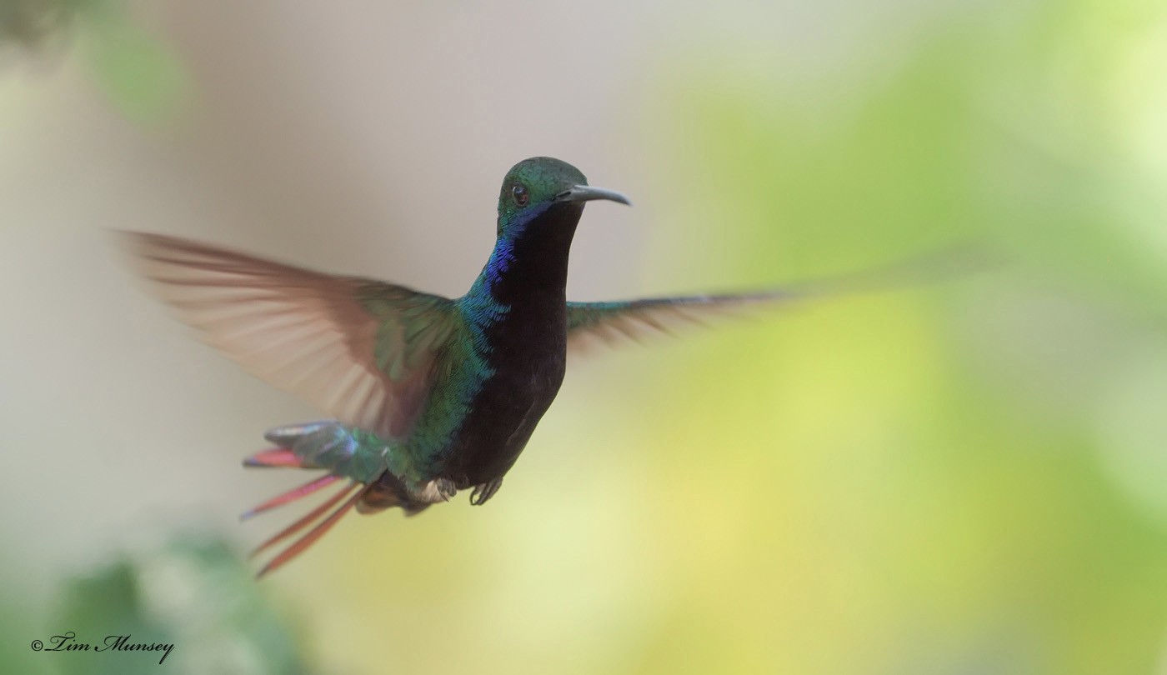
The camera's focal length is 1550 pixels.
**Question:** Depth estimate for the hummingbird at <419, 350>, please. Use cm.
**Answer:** About 29 cm.

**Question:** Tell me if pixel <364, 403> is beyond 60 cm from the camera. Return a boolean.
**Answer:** False

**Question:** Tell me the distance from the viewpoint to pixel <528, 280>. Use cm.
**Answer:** About 27 cm.

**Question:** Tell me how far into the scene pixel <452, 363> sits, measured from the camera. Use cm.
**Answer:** About 29 cm.

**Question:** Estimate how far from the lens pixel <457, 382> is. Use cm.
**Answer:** About 29 cm.

